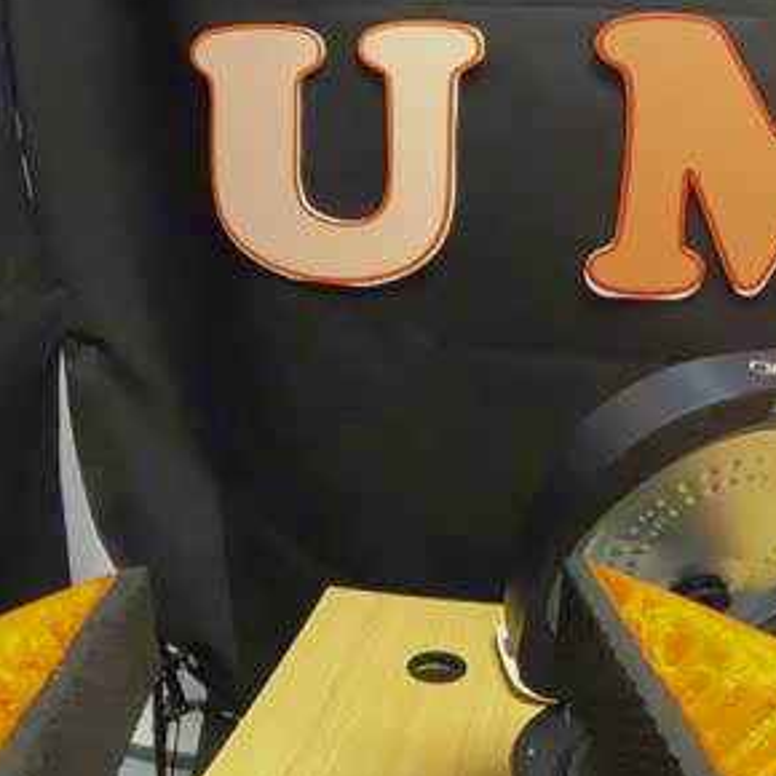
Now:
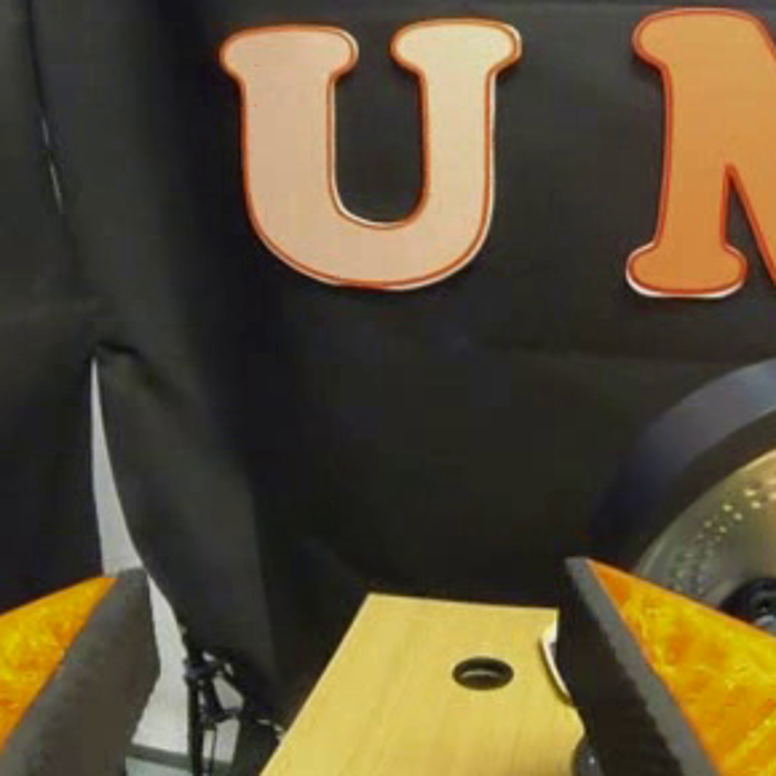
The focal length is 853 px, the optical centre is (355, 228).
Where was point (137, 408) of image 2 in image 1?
[104, 398]
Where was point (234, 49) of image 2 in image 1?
[204, 47]
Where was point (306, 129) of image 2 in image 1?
[273, 127]
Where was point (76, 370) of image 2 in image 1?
[44, 360]
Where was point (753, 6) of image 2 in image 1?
[716, 12]
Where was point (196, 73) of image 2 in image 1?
[167, 70]
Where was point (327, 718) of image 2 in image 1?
[281, 709]
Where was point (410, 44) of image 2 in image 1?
[377, 44]
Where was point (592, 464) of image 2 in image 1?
[538, 459]
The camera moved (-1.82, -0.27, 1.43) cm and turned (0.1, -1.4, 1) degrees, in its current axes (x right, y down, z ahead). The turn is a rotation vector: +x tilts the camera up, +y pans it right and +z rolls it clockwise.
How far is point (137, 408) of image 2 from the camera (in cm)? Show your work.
In image 1: (104, 398)
Lens distortion: too large to triangulate
Depth ≈ 105.7 cm
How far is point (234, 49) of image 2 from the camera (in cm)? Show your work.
In image 1: (204, 47)
Lens distortion: too large to triangulate
Depth ≈ 95.4 cm
